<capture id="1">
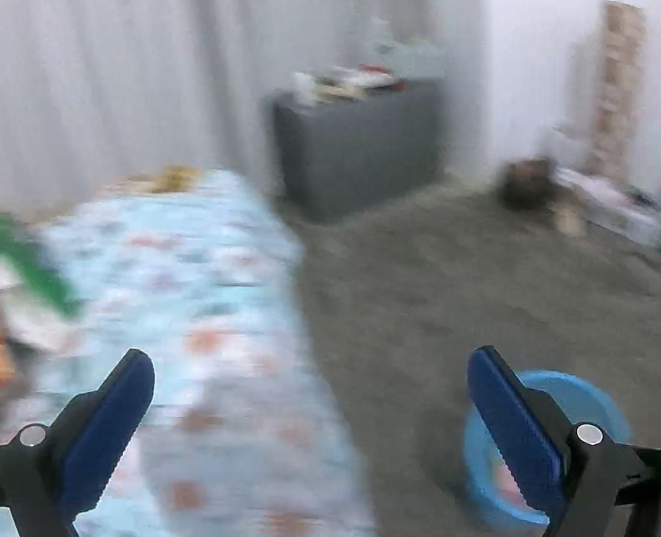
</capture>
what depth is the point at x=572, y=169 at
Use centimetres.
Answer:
125.4
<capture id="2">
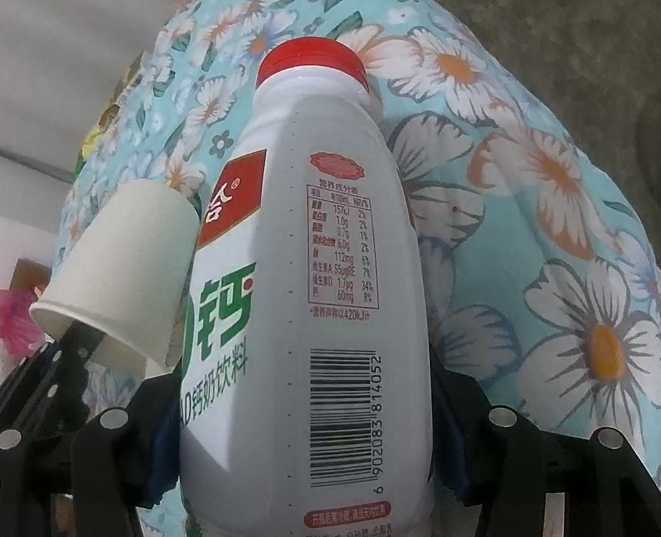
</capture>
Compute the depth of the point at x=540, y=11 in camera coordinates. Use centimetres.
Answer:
60.0
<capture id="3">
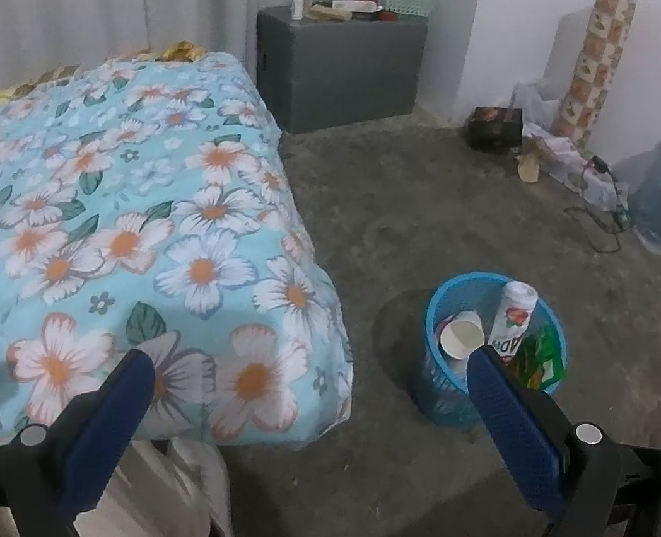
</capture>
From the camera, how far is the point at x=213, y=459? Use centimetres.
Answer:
51.8
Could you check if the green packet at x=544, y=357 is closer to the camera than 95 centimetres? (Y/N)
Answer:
Y
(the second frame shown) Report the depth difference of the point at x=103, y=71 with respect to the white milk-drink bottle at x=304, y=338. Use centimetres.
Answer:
78.6
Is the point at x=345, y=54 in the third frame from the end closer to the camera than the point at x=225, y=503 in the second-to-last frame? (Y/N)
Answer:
N
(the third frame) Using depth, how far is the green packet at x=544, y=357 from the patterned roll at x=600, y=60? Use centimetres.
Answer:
115.0
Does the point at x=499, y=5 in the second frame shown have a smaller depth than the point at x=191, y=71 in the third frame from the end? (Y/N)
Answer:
Y
